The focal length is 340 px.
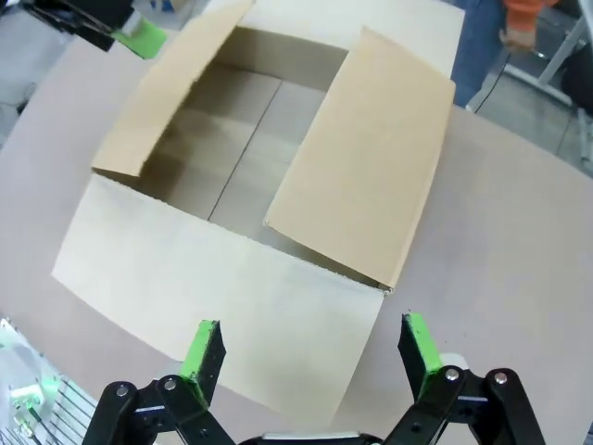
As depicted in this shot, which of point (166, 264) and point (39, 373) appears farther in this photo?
point (39, 373)

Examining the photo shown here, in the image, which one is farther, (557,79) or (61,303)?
(557,79)

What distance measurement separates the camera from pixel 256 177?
419 millimetres

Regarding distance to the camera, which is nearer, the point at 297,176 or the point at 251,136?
the point at 297,176

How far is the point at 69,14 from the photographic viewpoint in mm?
146

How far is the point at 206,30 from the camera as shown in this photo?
331 mm

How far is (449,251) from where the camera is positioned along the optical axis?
1.238ft

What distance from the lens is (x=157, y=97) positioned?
1.013 feet

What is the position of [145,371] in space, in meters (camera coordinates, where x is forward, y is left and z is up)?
(0.369, 0.193, -0.178)

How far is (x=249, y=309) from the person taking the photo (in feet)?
0.92

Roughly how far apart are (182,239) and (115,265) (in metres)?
0.08

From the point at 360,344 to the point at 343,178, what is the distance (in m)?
0.14

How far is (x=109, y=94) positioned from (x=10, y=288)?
0.38 metres

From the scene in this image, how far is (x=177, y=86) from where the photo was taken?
0.972ft

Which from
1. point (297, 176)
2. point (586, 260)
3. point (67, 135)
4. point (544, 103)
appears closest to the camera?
point (297, 176)

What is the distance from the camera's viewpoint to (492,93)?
139.8 centimetres

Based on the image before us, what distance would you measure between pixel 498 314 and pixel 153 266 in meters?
0.39

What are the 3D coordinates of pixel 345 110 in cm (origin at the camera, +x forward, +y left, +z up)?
(28.6, -4.3, 10.7)

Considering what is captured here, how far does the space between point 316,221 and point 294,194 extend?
0.091ft

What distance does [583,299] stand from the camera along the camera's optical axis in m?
0.34

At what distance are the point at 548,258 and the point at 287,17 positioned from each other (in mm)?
464

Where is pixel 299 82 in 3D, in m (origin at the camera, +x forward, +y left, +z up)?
(0.449, -0.003, 0.211)

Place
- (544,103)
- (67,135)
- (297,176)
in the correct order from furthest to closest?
(544,103)
(67,135)
(297,176)
